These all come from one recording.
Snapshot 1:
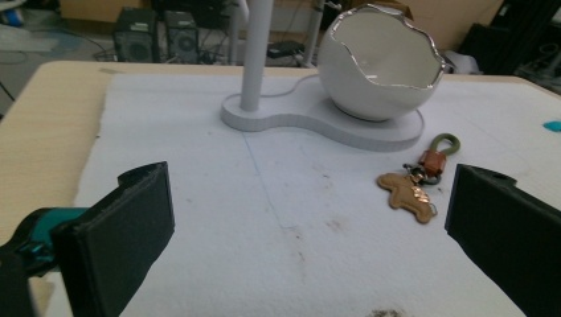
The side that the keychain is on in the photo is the right.
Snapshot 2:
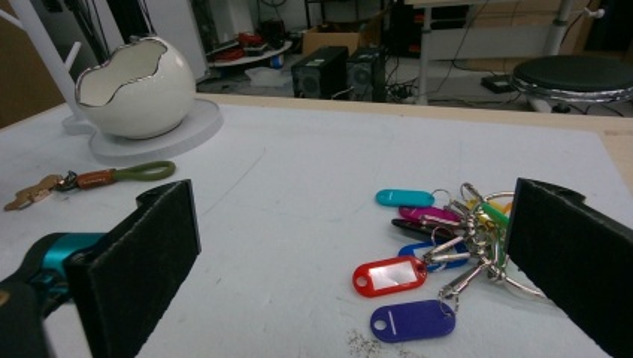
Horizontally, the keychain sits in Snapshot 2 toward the left.
